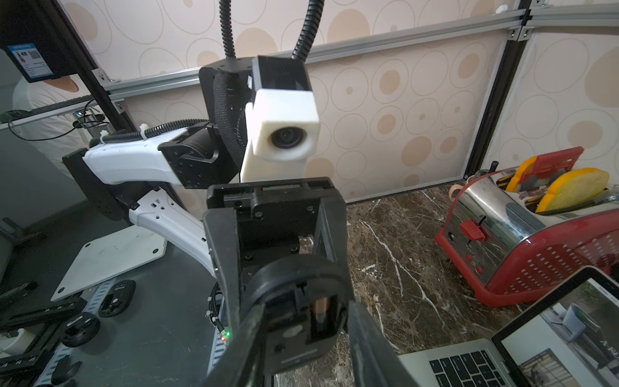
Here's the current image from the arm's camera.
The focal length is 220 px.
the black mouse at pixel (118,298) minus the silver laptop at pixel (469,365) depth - 17 cm
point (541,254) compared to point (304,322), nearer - Point (304,322)
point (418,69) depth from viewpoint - 58 cm
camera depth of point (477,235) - 41 cm
